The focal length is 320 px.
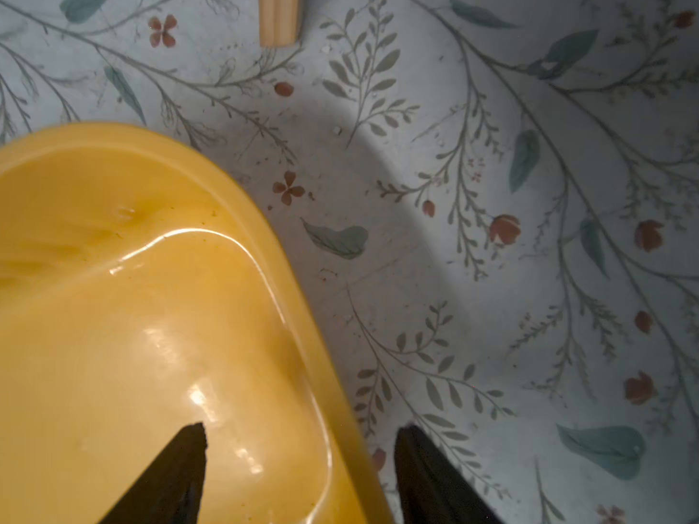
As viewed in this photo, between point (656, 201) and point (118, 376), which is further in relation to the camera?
point (656, 201)

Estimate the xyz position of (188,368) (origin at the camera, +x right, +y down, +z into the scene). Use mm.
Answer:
(-65, 40, 122)

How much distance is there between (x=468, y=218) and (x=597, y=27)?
82mm

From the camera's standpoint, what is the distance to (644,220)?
0.464ft

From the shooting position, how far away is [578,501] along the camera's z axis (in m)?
0.144

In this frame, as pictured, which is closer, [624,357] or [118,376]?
[118,376]

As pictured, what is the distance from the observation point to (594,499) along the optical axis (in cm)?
14.4

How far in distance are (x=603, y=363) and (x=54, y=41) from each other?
261 mm

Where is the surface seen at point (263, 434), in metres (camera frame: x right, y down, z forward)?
(-0.035, 0.065, 0.127)

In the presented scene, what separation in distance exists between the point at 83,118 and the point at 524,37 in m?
0.184

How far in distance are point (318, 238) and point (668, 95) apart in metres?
0.141

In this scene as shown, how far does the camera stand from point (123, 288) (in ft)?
0.391

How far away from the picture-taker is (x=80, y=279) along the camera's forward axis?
0.117 metres

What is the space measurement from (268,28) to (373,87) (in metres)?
0.047

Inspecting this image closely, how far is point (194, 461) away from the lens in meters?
0.076

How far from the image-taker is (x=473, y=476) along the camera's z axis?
0.141m

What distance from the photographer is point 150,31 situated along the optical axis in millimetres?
126

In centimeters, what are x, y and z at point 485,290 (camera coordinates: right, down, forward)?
(5.3, 1.0, 13.9)

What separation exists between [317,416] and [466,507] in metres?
0.073

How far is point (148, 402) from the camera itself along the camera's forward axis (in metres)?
0.121
